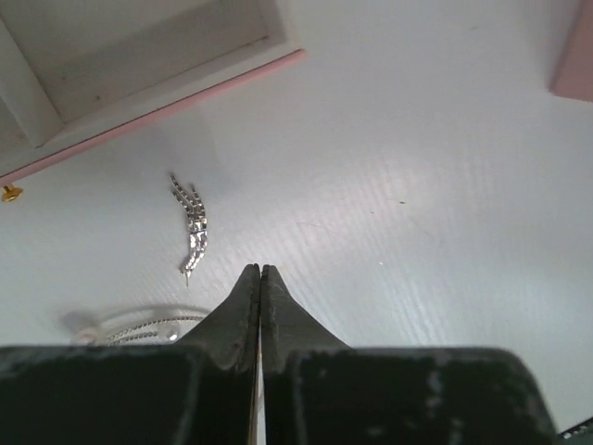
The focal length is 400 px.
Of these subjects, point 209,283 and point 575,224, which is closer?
point 209,283

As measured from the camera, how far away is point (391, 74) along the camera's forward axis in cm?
16.9

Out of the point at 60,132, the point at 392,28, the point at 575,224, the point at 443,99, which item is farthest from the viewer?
the point at 575,224

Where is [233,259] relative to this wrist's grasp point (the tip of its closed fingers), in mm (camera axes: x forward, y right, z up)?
(37, -16, 1)

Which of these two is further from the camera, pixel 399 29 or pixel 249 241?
pixel 249 241

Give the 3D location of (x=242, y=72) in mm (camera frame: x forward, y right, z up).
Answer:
(123, -17, 47)

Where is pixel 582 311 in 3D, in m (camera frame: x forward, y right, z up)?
(0.280, 0.191, -0.059)

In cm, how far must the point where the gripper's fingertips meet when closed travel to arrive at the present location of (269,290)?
3.7

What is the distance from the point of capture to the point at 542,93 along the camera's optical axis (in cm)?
19.4

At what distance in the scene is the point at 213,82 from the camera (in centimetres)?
12.2

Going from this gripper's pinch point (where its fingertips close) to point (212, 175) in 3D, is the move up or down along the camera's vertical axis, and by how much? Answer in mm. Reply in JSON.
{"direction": "up", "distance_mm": 38}

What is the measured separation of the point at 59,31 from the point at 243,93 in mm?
65

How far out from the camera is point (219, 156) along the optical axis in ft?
0.531

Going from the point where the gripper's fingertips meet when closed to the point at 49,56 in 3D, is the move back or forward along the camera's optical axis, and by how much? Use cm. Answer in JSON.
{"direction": "back", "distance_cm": 2.3}

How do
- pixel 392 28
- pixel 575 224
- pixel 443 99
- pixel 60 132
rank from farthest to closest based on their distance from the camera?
1. pixel 575 224
2. pixel 443 99
3. pixel 392 28
4. pixel 60 132

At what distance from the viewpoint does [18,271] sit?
157 millimetres

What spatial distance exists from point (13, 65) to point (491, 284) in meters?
0.253

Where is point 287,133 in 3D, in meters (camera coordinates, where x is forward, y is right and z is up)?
(0.166, -0.004, 0.037)

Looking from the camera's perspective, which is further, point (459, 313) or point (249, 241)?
point (459, 313)

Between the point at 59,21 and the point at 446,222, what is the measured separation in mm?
189

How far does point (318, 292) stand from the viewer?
209mm

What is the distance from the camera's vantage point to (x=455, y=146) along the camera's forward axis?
193 millimetres

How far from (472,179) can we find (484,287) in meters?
0.075

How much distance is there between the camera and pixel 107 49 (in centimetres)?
13.0

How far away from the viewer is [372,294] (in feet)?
0.722

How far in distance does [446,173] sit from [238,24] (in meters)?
0.120

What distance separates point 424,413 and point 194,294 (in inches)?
6.61
